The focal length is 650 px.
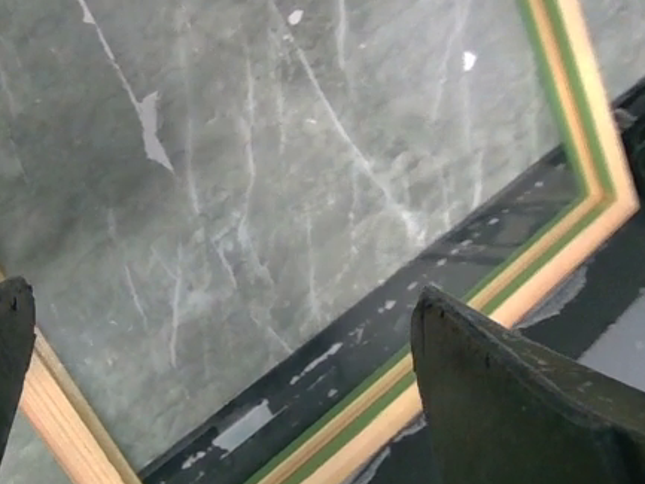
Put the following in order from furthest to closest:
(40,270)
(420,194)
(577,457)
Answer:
1. (420,194)
2. (40,270)
3. (577,457)

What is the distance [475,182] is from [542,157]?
5.5cm

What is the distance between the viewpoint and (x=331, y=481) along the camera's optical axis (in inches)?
11.91

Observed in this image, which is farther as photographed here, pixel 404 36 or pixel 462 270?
pixel 462 270

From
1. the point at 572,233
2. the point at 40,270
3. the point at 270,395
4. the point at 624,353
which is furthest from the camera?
the point at 624,353

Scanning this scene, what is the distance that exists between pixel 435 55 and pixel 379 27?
0.124ft

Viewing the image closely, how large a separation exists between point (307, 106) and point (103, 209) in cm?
10.4

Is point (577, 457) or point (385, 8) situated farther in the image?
point (385, 8)

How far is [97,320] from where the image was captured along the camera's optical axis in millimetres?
249

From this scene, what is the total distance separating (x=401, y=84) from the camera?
0.32 m

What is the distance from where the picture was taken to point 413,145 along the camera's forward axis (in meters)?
0.33

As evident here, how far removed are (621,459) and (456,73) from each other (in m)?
0.29

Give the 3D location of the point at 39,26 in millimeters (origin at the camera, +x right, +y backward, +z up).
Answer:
(-105, -224, 80)

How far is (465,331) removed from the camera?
0.383ft

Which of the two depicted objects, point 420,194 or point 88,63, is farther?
point 420,194

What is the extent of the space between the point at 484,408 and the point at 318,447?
0.21 m

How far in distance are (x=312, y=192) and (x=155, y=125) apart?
8.1 centimetres

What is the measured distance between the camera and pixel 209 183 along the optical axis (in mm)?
269

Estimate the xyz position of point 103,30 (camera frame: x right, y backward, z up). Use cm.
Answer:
(-8.5, -23.7, 8.2)

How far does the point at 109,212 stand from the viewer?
0.25 meters

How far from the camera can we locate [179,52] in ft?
0.84

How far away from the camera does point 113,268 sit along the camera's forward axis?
9.86 inches

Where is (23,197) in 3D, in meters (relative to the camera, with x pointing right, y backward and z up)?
(-0.112, -0.228, 0.017)
